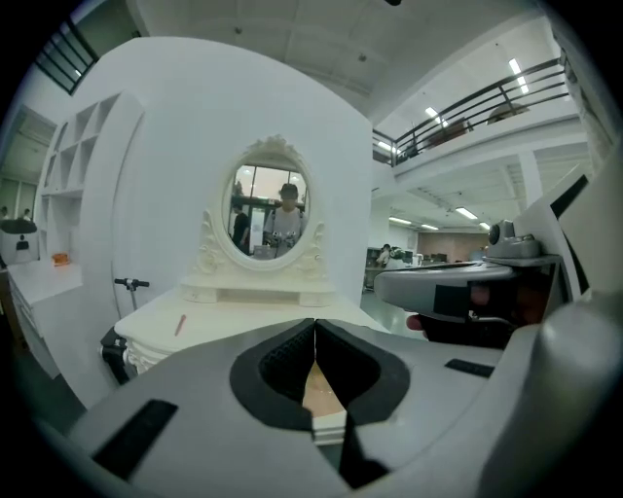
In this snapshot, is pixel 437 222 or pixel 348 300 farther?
pixel 437 222

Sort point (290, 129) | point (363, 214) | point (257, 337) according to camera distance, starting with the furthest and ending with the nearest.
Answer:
point (363, 214), point (290, 129), point (257, 337)

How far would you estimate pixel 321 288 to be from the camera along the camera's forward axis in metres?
0.708

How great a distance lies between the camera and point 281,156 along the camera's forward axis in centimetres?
70.8

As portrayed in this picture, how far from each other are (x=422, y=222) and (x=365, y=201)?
4.884m

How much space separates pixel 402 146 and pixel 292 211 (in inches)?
142.49

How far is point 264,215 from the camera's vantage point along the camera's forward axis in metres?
0.741

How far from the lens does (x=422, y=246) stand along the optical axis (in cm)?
467.9

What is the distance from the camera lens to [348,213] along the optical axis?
0.864 meters

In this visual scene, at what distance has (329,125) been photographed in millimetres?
772

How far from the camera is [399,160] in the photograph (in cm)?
278.1

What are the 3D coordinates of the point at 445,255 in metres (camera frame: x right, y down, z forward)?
(4.491, 0.302, 4.021)

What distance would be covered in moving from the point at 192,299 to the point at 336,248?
778 millimetres

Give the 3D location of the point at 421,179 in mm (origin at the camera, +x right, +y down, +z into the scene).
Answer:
(2012, -1261, 2254)

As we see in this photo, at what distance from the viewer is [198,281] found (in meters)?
0.557

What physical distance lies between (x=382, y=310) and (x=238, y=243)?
253.7 centimetres

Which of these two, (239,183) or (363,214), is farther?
(363,214)

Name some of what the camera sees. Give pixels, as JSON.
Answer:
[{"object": "pink stick", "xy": [180, 322]}]
